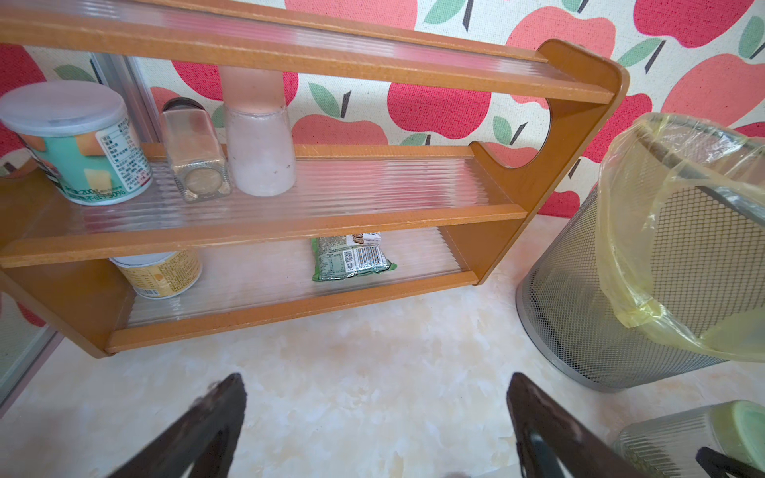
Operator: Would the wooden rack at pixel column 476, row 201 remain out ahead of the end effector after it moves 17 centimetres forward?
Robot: yes
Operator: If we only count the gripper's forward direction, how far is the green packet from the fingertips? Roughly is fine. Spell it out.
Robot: twenty-seven centimetres
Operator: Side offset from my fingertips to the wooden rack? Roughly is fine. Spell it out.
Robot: right by twelve centimetres
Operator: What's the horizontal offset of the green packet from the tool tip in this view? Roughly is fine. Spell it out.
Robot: left by four centimetres
